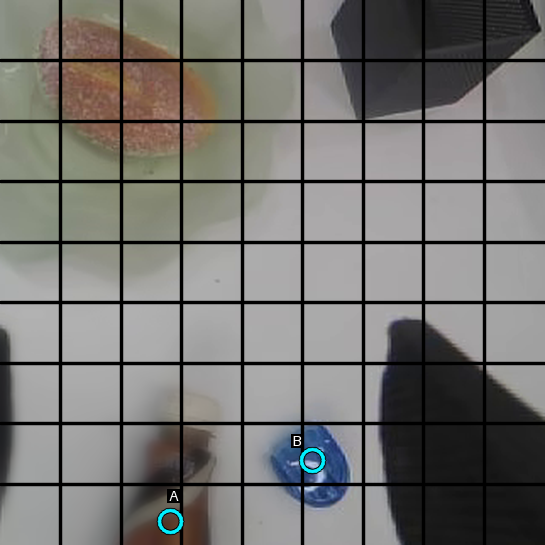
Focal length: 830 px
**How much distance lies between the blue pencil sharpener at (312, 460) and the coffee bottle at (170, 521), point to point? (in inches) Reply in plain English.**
Estimated: 3.5 inches.

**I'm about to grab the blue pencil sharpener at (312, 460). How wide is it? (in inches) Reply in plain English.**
roughly 1.5 inches

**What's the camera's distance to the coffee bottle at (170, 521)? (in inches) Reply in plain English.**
Close to 16.3 inches.

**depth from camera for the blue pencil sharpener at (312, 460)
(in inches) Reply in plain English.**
18.0 inches from the camera.

